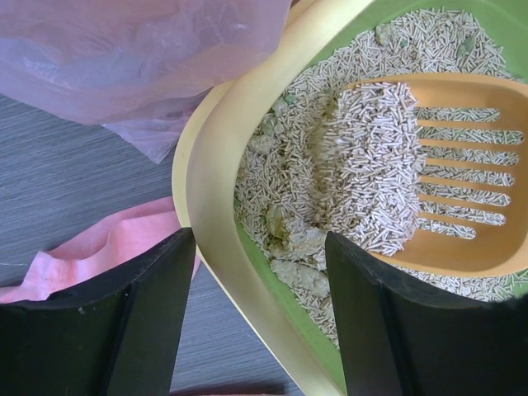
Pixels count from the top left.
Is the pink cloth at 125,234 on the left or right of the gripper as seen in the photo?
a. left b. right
a
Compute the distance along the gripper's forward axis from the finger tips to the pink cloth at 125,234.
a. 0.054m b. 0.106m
a
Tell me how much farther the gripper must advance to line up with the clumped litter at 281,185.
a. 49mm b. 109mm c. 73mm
c
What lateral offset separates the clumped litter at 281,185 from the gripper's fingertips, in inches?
Right: 0.6in
